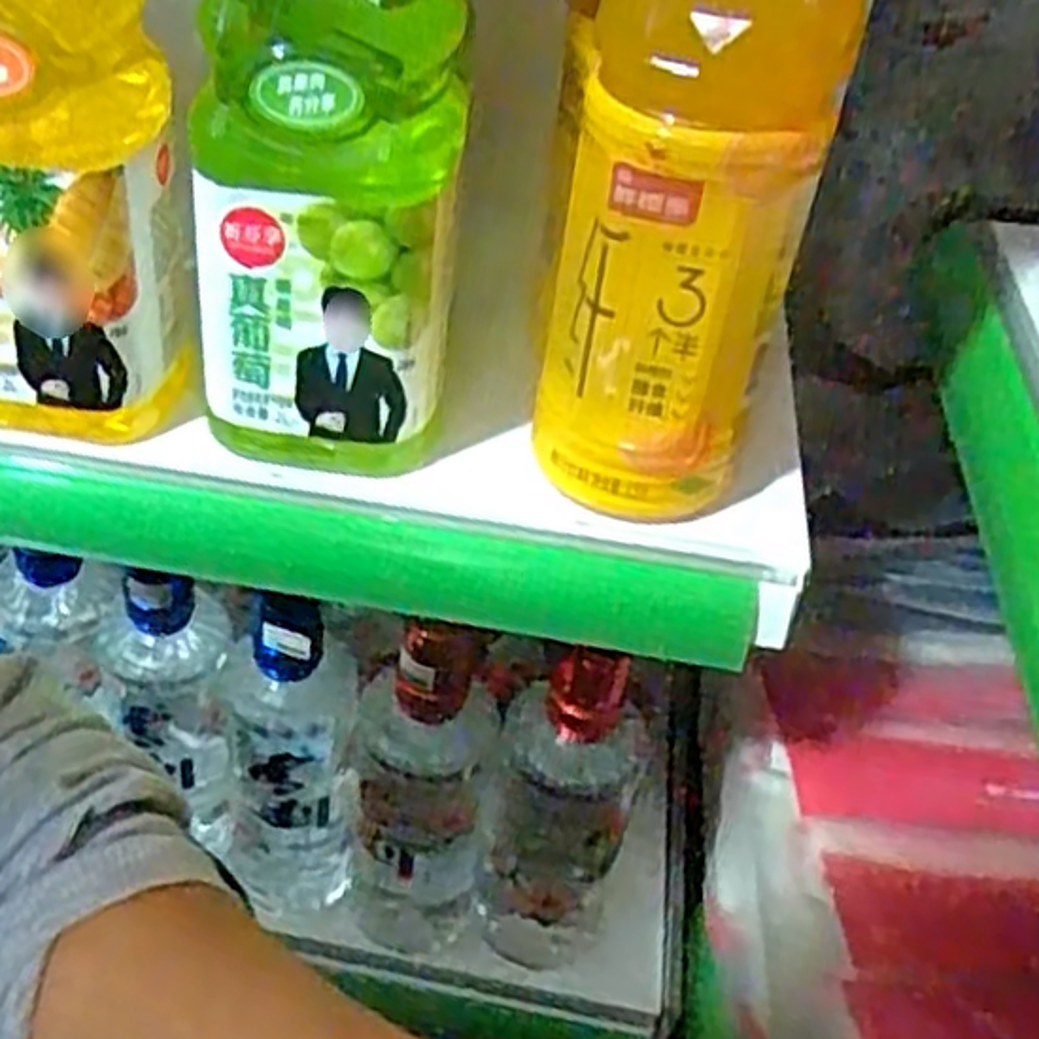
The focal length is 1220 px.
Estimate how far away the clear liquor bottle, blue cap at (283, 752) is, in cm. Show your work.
Edge pixels: (289, 596), (289, 912)
Real size ≈ 17.1 cm
Apparent size = 912 - 596 = 316 px
Depth = focal length * real size / apparent size = 1220 * 17.1 / 316 = 66.0 cm
